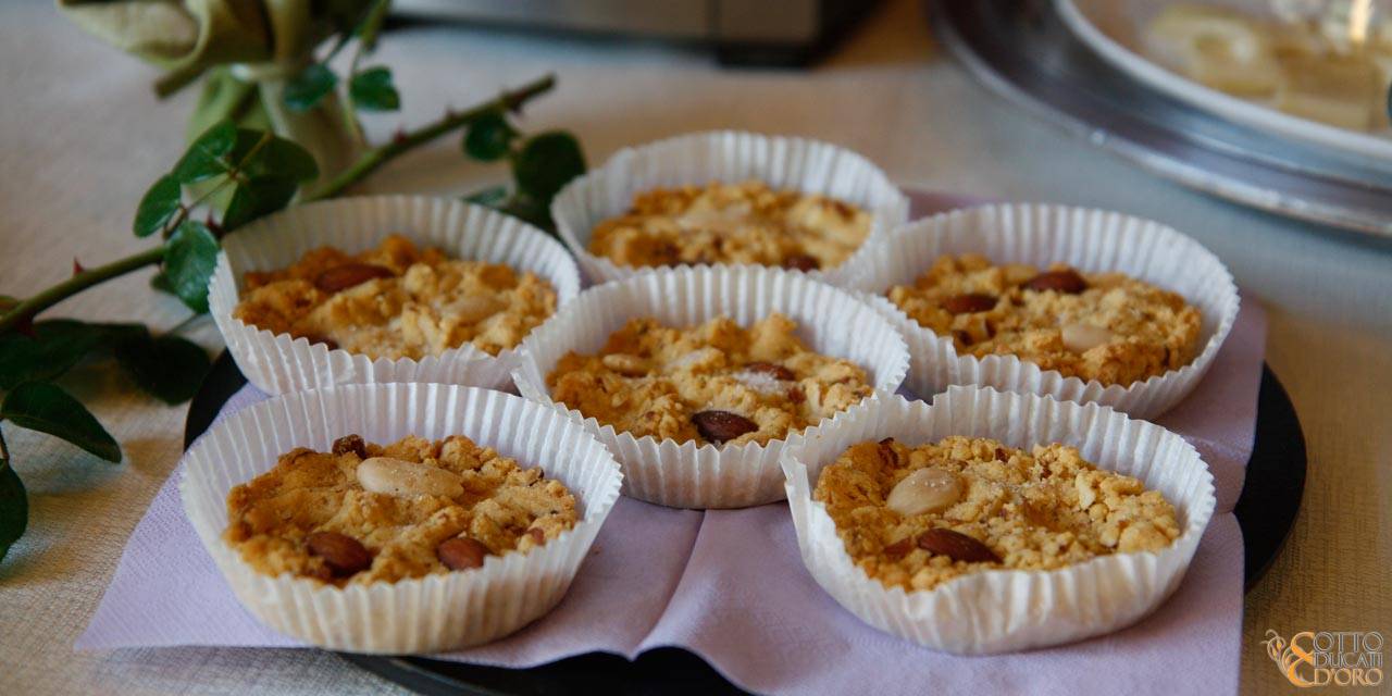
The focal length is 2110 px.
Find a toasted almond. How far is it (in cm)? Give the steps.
Position in the image: (955, 546)
Opposite edges: (919, 536), (999, 558)
Apparent span = sqrt((999 - 919)^2 + (558 - 536)^2) = 83 px
Physical span ≈ 1.6 cm
Depth = focal length * physical span / apparent span = 2110 * 1.6 / 83 = 40.7 cm
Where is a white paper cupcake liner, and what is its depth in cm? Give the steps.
Position in the image: (413, 597)
Opposite edges: (184, 506), (601, 522)
Apparent span = sqrt((601 - 184)^2 + (522 - 506)^2) = 417 px
Physical span ≈ 8.2 cm
Depth = focal length * physical span / apparent span = 2110 * 8.2 / 417 = 41.5 cm
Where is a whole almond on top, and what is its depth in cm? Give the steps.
Position in the image: (408, 477)
Opposite edges: (358, 471), (462, 486)
Apparent span = sqrt((462 - 358)^2 + (486 - 471)^2) = 105 px
Physical span ≈ 2.1 cm
Depth = focal length * physical span / apparent span = 2110 * 2.1 / 105 = 42.2 cm
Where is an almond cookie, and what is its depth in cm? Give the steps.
Position in the image: (983, 508)
Opposite edges: (813, 497), (1175, 517)
Apparent span = sqrt((1175 - 813)^2 + (517 - 497)^2) = 363 px
Physical span ≈ 7.2 cm
Depth = focal length * physical span / apparent span = 2110 * 7.2 / 363 = 41.9 cm
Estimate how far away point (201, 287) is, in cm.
48.9
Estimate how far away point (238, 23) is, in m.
0.533
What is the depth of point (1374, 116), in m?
0.551
